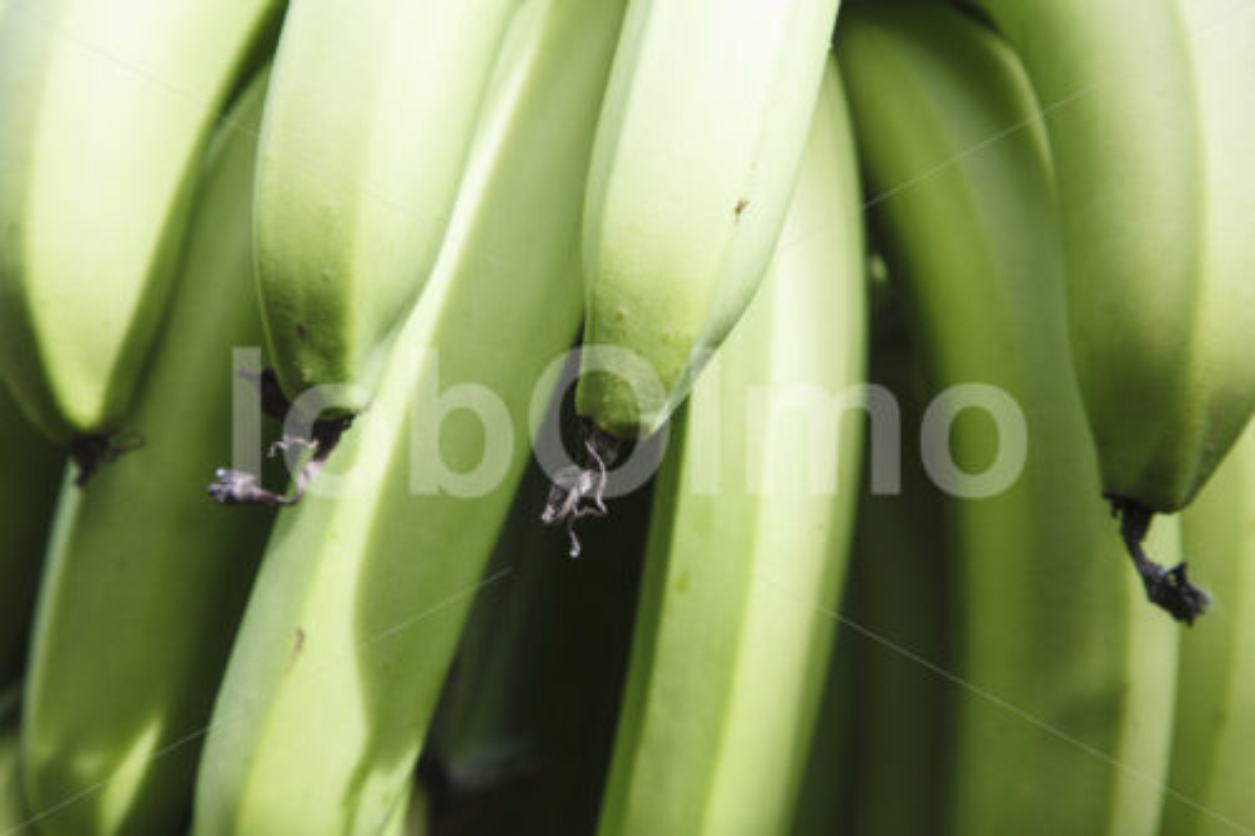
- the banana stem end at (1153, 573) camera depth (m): 0.223
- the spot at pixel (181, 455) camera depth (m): 0.262
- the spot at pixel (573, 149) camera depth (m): 0.257
